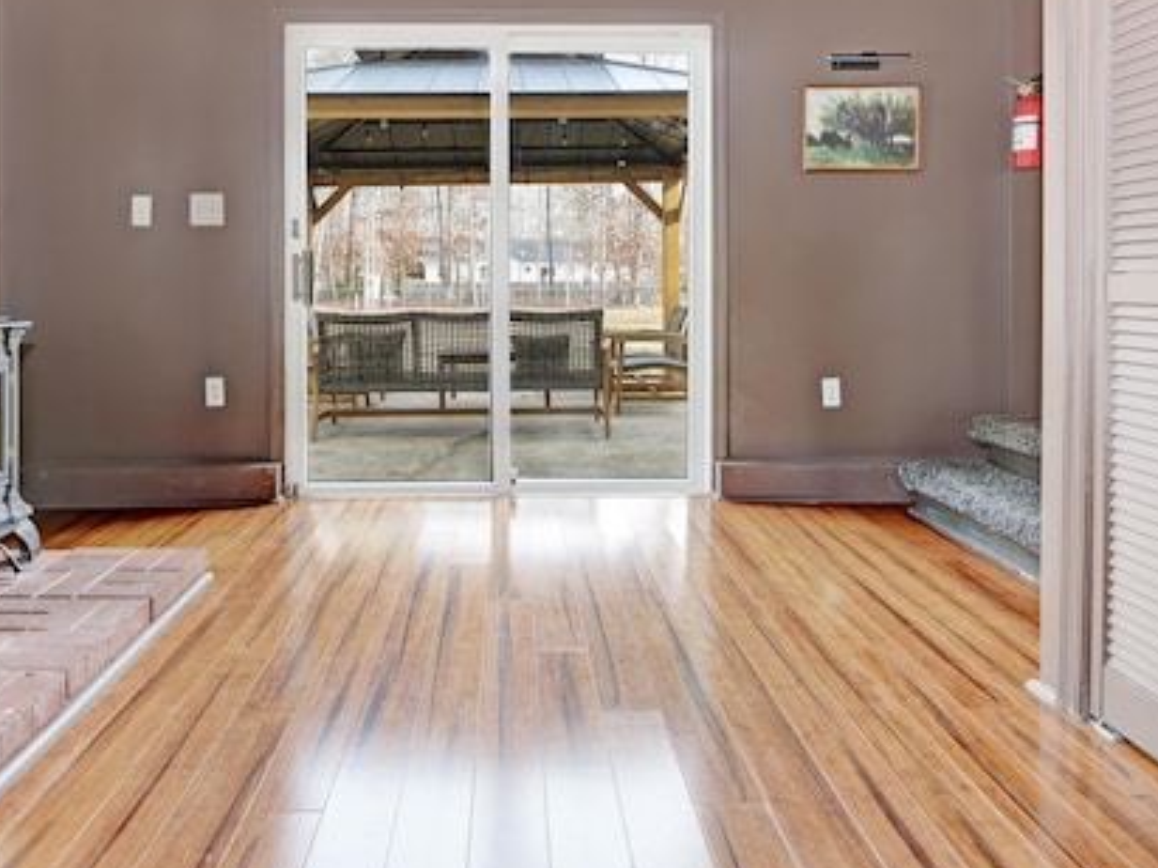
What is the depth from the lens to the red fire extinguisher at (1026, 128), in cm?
374.4
